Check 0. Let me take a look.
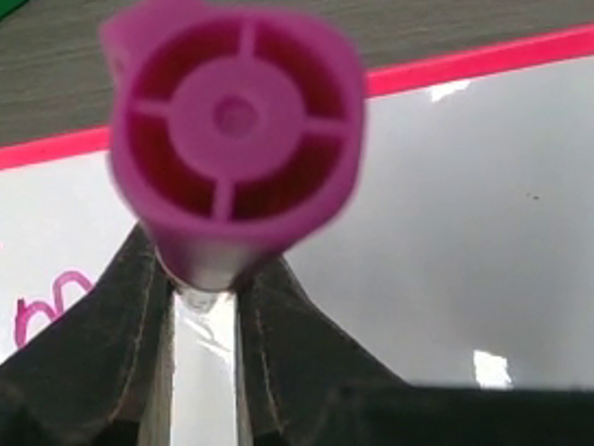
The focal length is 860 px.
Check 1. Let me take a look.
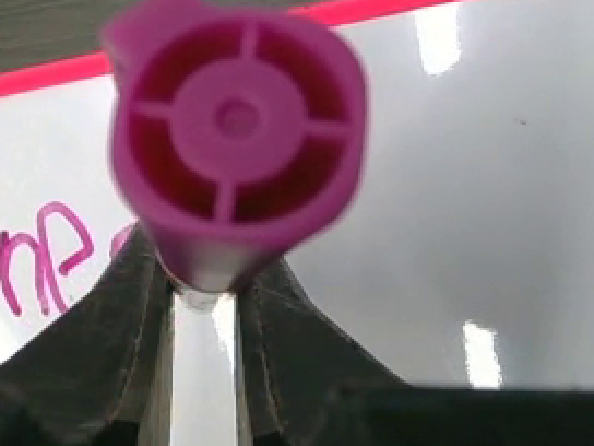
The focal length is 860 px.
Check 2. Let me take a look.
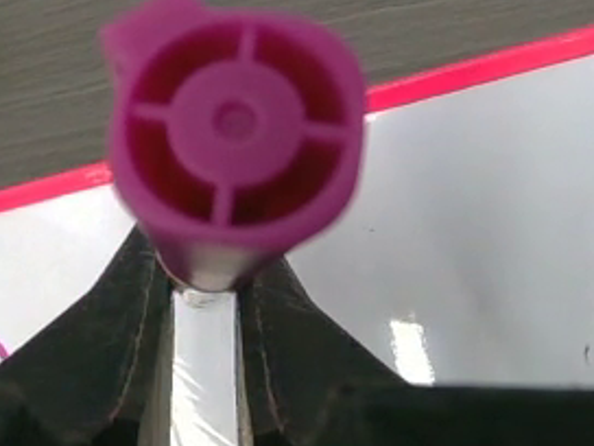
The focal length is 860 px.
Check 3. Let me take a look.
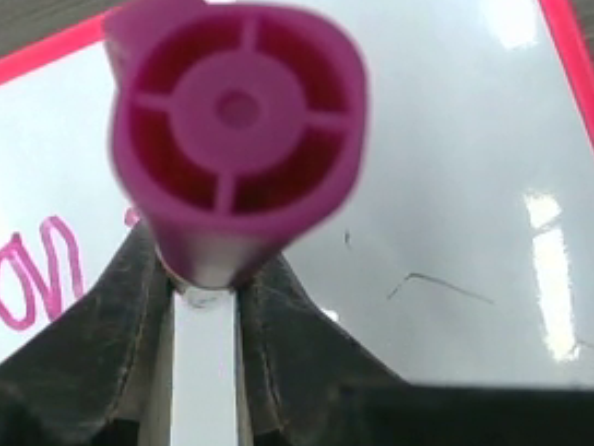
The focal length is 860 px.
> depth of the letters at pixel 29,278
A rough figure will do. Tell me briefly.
It's 207 mm away.
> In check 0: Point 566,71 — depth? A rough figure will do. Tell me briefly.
169 mm.
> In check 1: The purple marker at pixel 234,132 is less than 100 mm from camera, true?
yes
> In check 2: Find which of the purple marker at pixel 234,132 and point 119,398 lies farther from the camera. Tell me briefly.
It would be point 119,398.
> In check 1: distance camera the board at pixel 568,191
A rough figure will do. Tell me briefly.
Its depth is about 173 mm.
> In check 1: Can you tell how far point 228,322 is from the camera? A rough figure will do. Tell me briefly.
I'd estimate 204 mm.
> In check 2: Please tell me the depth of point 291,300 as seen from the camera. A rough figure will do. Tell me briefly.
108 mm or so.
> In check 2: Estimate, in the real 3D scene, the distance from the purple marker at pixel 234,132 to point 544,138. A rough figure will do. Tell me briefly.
Roughly 147 mm in a straight line.
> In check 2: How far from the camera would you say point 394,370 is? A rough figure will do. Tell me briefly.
Roughly 207 mm from the viewpoint.
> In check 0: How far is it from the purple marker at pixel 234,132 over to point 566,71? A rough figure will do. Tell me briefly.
~132 mm
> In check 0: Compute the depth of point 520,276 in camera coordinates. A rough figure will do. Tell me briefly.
Somewhere near 180 mm.
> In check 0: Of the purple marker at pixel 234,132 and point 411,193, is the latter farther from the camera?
yes
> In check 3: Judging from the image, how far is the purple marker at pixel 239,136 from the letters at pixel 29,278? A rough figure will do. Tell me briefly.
roughly 166 mm
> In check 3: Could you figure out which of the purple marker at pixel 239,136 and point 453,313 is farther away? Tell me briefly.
Farther: point 453,313
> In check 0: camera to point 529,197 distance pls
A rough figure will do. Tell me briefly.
That's 176 mm.
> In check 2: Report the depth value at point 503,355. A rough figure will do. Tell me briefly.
The depth is 201 mm.
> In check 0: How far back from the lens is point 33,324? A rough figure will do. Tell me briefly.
It's roughly 224 mm from the lens.
